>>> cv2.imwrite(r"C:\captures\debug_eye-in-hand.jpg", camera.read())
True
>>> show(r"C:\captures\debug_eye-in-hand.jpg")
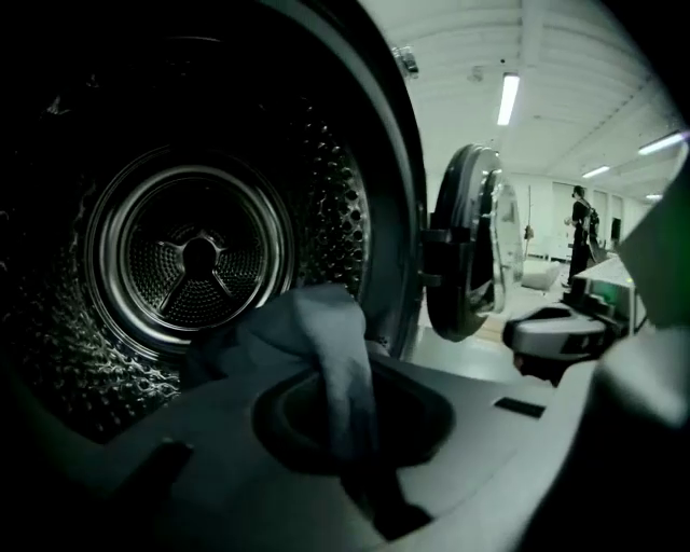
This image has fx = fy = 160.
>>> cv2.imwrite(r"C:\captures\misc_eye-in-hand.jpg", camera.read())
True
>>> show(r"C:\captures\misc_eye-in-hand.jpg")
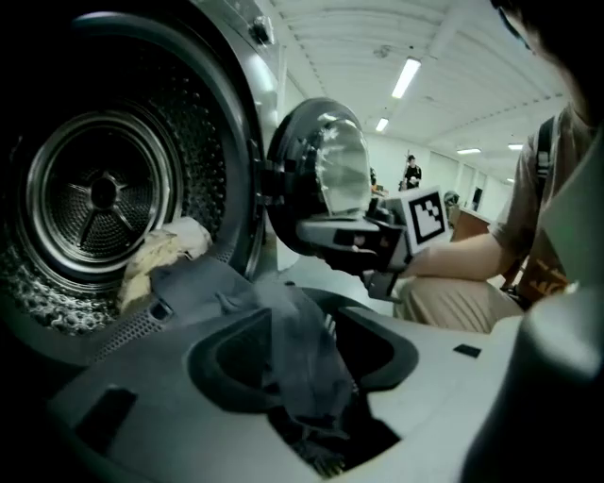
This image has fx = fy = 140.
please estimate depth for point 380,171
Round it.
450 cm
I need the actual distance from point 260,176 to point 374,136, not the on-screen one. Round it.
604 cm
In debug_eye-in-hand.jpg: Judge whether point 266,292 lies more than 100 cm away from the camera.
No
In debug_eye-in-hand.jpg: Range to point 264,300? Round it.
50 cm
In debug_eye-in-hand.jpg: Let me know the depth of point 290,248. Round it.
54 cm
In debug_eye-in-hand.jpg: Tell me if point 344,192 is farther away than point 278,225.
No
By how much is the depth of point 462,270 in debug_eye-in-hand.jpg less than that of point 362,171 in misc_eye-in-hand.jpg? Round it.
21 cm
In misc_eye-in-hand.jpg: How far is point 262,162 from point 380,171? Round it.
571 cm
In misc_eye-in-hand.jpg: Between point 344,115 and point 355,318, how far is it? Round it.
46 cm
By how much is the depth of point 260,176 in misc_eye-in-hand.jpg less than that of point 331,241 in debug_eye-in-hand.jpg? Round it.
19 cm
